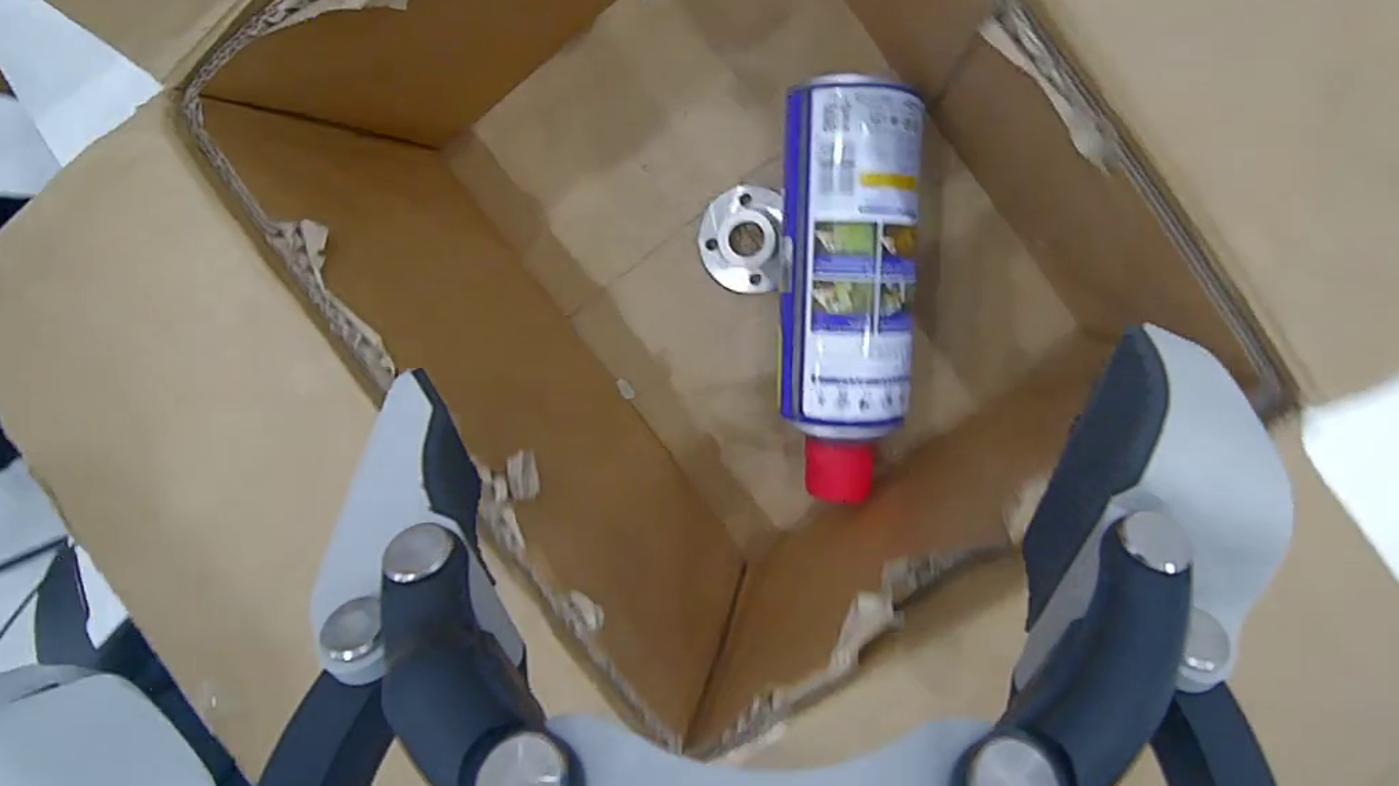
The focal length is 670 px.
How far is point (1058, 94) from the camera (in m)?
0.194
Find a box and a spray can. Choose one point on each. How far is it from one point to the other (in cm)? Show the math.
Box: at (345, 206), depth ≈ 26.1 cm
Spray can: at (849, 253), depth ≈ 29.4 cm
Offset in the image plane ≈ 20.1 cm
Depth offset = 29.4 − 26.1 = 3.3 cm
Straight-line distance = √(offset in the image plane² + depth offset²) = √(20.1² + 3.3²) = 20.4 cm
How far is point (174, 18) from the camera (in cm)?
20.1
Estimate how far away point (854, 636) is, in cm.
22.5
